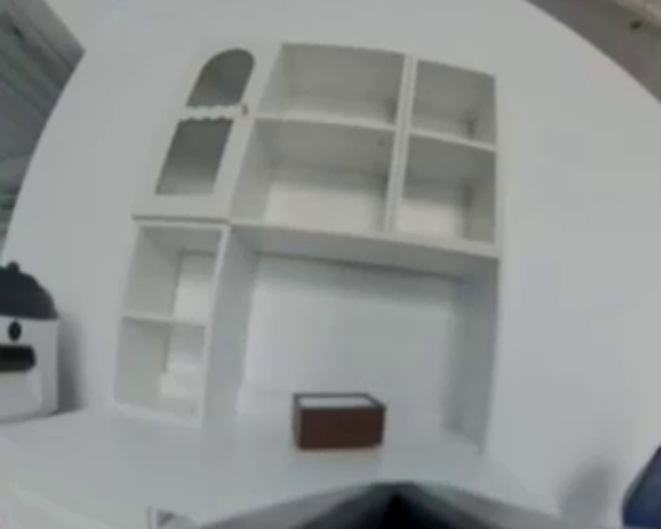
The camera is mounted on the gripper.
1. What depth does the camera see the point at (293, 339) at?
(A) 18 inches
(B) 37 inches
(B)
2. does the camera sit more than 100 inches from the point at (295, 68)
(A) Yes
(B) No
(B)
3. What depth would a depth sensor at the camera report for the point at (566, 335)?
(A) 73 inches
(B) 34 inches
(B)
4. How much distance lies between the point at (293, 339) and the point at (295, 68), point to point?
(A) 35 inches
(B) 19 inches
(A)
